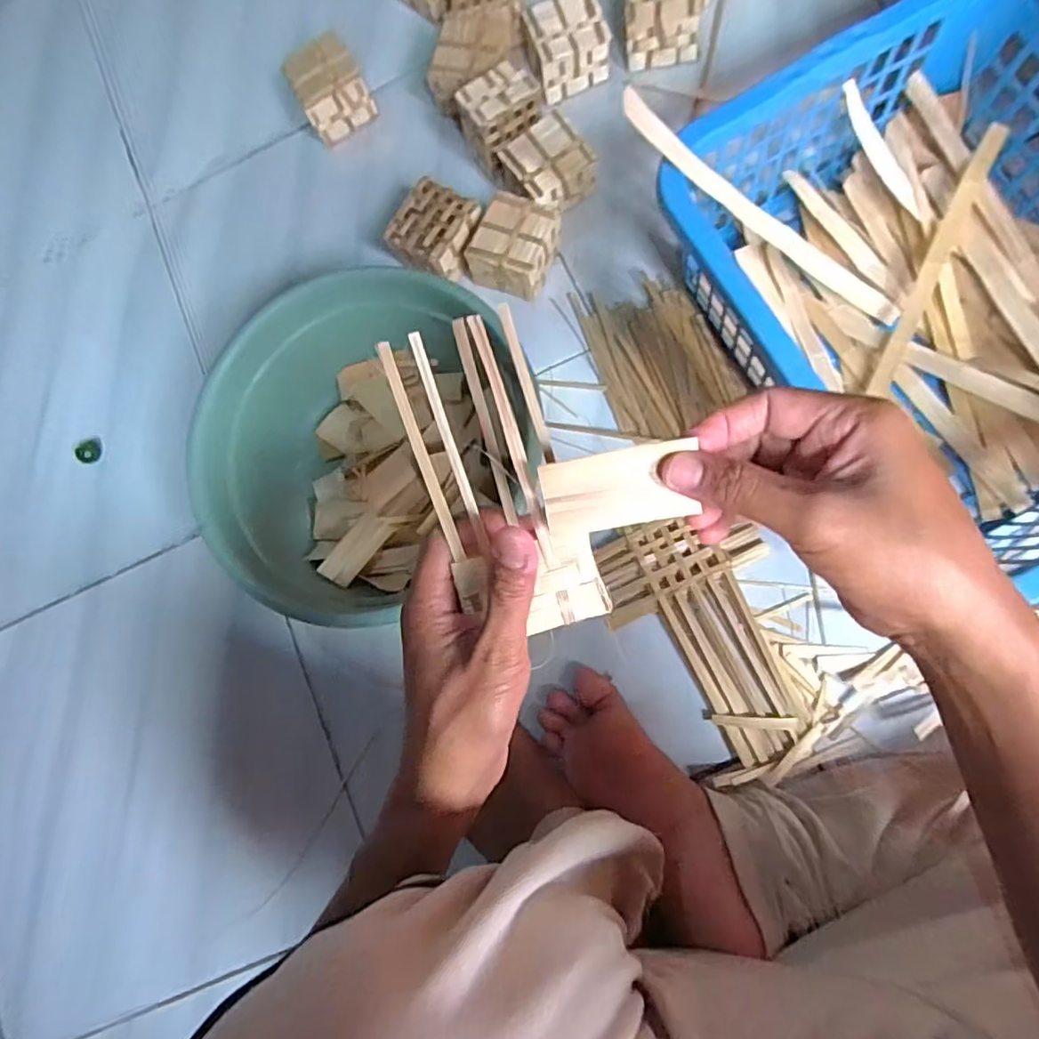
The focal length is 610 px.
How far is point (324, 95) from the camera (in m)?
0.623
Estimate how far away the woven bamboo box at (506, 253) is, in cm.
59.5
